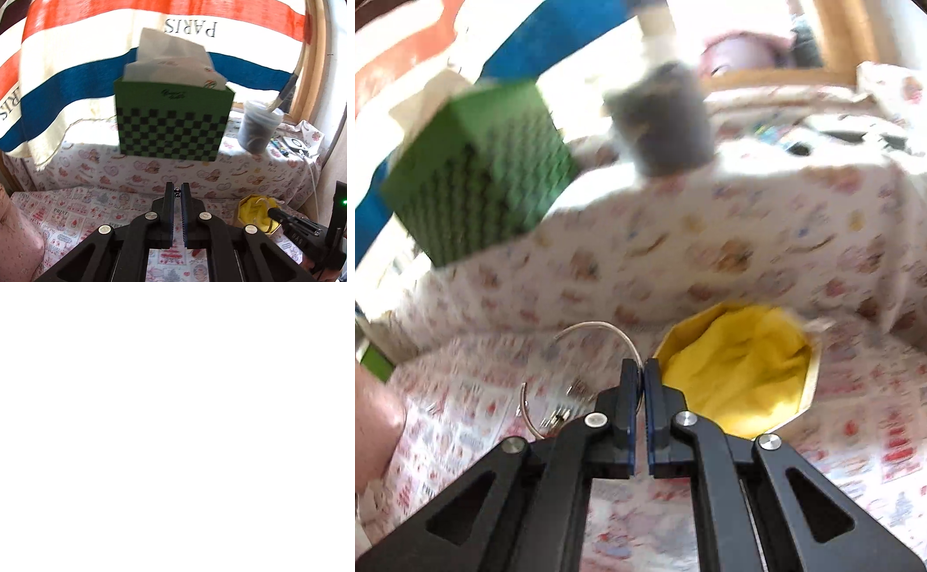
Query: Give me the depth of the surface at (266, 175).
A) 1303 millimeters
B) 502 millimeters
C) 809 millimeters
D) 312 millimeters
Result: D)
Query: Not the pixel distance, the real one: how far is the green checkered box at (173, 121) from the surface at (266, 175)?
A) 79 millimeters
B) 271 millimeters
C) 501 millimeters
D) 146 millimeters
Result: B)
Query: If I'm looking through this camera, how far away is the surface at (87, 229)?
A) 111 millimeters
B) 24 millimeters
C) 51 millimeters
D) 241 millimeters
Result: D)
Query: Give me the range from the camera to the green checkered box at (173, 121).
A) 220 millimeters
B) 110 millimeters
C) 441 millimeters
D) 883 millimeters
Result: A)
